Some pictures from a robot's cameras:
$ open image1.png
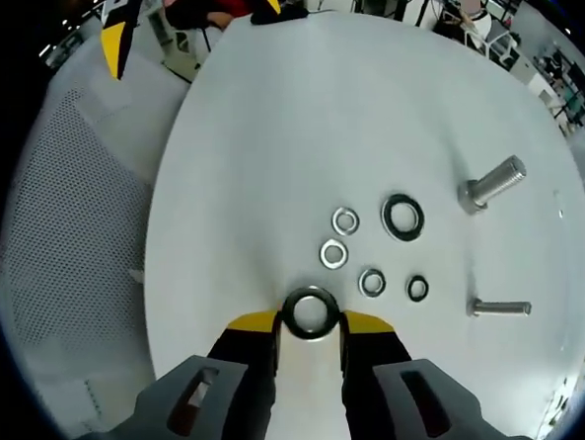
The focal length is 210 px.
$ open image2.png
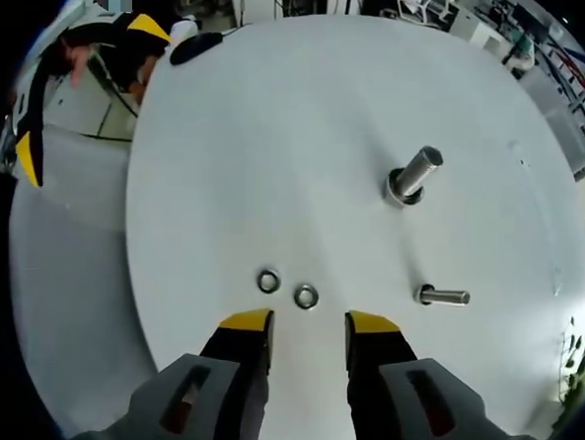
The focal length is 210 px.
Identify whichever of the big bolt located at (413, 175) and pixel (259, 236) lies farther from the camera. pixel (259, 236)
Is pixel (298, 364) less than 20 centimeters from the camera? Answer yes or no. yes
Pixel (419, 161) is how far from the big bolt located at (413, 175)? about 1.5 centimeters
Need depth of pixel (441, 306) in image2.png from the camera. about 14.3 centimeters
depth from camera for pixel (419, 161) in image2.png about 11.9 centimeters
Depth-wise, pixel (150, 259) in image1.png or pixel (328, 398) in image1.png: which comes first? pixel (328, 398) in image1.png
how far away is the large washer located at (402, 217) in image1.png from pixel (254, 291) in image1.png about 11.3 centimeters
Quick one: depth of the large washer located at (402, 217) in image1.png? about 13.5 centimeters
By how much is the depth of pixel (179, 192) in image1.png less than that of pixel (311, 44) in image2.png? 10.3 centimeters
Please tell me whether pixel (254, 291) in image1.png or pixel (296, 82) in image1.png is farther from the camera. pixel (296, 82) in image1.png
